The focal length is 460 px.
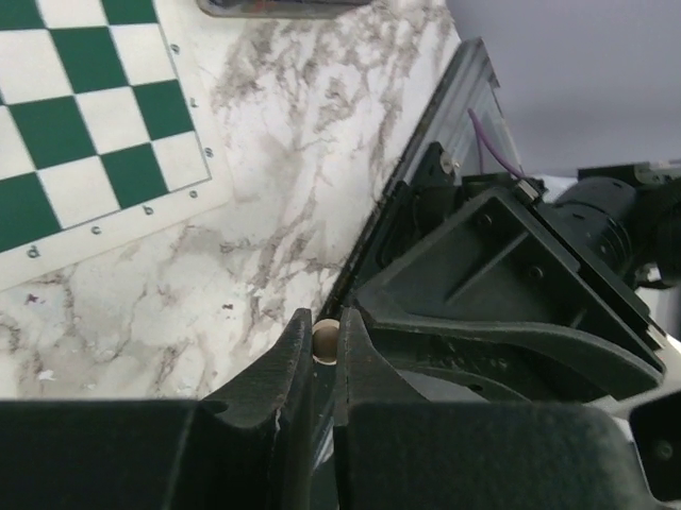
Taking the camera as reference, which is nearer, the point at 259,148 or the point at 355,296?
the point at 355,296

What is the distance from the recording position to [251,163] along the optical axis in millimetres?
386

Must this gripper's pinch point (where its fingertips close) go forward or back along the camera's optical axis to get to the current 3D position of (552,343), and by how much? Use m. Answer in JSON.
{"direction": "forward", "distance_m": 0.024}

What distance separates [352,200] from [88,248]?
0.872 ft

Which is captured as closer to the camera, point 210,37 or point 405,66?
point 210,37

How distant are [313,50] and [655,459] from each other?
406 millimetres

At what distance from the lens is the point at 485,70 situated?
72.5 cm

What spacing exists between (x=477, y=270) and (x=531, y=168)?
0.75 metres

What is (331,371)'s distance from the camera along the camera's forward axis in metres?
0.09

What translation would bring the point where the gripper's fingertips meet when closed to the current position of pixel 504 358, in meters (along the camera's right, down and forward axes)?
(0.078, 0.026, 0.057)

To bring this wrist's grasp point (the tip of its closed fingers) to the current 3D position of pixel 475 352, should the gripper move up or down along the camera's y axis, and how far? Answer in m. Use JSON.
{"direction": "down", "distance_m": 0.022}

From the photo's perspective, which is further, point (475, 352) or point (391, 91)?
point (391, 91)

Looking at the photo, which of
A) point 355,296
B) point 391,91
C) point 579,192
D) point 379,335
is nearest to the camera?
point 355,296

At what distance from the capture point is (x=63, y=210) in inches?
11.00

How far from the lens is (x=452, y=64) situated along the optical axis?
2.151ft

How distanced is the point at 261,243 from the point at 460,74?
17.21 inches

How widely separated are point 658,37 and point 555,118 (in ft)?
0.59

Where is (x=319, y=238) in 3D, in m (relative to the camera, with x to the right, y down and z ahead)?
(-0.020, -0.016, 0.451)

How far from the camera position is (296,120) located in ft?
1.39

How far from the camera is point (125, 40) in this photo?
0.30 metres

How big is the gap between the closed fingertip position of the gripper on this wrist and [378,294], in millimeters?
25

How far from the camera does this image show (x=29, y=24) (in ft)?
0.87

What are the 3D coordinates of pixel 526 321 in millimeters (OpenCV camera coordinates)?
(75, 27, 182)

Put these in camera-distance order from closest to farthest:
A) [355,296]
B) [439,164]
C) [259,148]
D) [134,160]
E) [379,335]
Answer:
[355,296], [379,335], [134,160], [259,148], [439,164]

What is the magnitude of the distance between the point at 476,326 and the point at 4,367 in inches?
10.17

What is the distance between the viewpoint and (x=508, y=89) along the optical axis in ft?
2.44

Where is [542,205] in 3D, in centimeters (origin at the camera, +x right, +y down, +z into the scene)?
(8.9, -2.2, 20.1)
